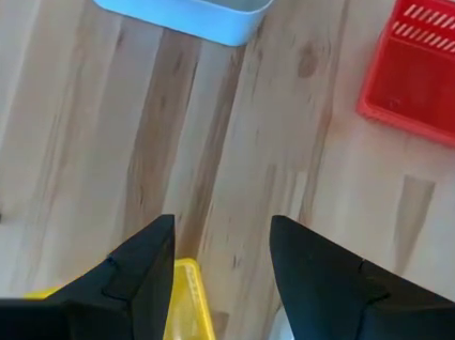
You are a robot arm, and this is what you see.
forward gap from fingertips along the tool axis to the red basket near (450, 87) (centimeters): 25.7
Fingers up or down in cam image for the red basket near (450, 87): up
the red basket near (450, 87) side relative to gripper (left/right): right
